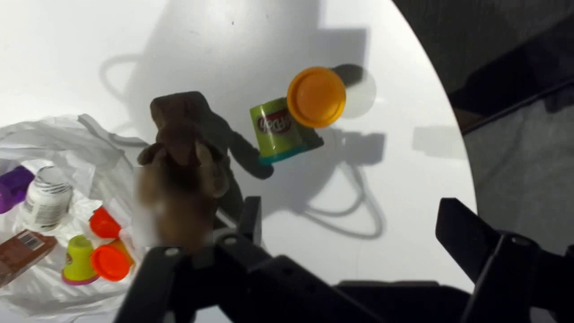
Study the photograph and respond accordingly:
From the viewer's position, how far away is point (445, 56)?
1012mm

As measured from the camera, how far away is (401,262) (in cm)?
38.9

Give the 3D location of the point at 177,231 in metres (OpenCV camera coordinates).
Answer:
(-0.114, 0.070, 0.339)

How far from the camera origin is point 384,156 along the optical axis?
0.34 meters

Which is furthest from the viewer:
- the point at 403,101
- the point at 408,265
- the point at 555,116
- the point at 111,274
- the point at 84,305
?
the point at 555,116

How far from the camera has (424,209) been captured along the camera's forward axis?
1.170 feet

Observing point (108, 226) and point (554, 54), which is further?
point (554, 54)

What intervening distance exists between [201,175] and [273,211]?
11.9cm

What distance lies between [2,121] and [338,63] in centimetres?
44.5

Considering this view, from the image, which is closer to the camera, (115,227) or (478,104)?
(115,227)

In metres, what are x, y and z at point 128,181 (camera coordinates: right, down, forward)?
(-0.191, 0.022, 0.392)

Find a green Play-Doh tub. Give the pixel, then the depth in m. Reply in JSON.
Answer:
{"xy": [276, 130], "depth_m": 0.313}

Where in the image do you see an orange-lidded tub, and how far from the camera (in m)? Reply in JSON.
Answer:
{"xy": [315, 97], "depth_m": 0.284}

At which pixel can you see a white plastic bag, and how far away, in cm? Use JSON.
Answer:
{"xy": [49, 130], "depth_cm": 35.8}

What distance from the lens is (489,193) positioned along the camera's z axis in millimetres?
716

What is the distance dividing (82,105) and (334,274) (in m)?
0.37

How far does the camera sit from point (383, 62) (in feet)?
1.02

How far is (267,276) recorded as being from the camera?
0.294 ft

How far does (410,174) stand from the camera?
345 mm

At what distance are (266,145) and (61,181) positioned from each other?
0.935ft

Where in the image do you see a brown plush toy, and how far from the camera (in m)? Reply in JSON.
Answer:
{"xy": [179, 130], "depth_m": 0.328}
